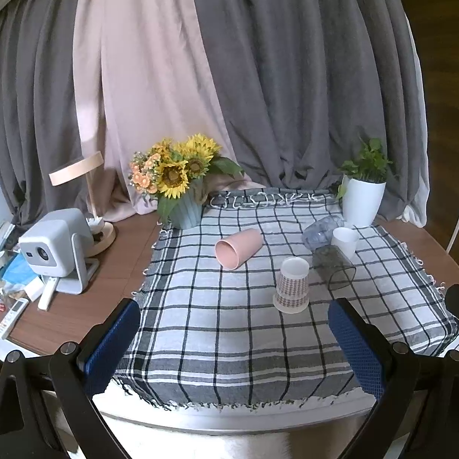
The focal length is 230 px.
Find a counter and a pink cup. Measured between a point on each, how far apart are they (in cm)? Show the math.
Counter: at (117, 258), depth ≈ 59.8 cm
Pink cup: at (237, 248), depth ≈ 49.1 cm
Offset in the image plane ≈ 34.4 cm
Depth offset = 59.8 − 49.1 = 10.7 cm
Straight-line distance = √(offset in the image plane² + depth offset²) = √(34.4² + 10.7²) = 36.0 cm
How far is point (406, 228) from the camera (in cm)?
61.4
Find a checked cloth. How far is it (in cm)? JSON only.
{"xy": [229, 340], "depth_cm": 37.0}
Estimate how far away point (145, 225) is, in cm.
74.3
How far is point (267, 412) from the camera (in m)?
0.428
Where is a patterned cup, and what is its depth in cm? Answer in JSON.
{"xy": [293, 289], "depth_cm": 38.4}
